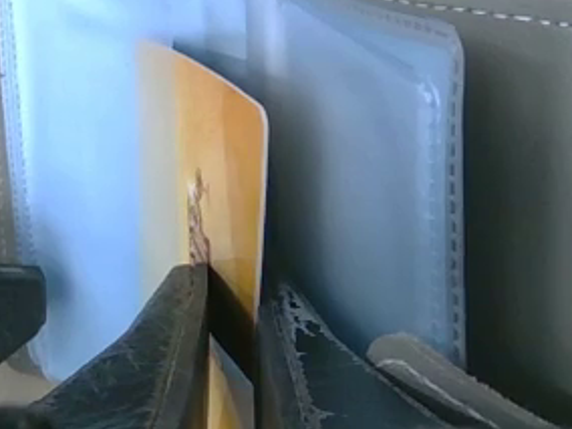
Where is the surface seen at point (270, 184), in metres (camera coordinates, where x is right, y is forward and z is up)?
(-0.003, 0.143, 0.005)

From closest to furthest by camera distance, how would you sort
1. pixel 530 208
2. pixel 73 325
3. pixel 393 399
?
pixel 393 399, pixel 530 208, pixel 73 325

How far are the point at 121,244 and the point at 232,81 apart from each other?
50mm

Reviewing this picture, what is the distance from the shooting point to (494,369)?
0.130 m

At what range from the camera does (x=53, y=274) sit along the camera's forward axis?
19.3 centimetres

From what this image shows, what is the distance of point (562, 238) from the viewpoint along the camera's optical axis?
0.114m

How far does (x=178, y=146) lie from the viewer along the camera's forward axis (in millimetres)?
153

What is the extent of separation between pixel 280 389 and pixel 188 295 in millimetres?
35

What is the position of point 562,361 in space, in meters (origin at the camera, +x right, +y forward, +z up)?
(0.037, 0.120, -0.019)

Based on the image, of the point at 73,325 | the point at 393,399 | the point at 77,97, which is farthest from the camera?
the point at 73,325

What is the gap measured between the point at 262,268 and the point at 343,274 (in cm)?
1.2

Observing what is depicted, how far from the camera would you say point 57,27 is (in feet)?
0.560

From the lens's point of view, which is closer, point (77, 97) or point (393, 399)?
point (393, 399)

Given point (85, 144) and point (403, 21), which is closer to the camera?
point (403, 21)

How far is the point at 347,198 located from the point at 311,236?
11 mm

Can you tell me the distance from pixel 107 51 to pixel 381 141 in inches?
2.66

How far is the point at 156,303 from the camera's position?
0.392 feet

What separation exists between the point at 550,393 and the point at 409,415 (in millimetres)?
46

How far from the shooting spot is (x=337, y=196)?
13.1 centimetres

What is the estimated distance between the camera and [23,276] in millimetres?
183

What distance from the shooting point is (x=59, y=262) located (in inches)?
7.53

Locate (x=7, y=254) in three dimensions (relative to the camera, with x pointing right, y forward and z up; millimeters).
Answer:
(-64, 199, -9)

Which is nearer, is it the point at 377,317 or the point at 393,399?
the point at 393,399
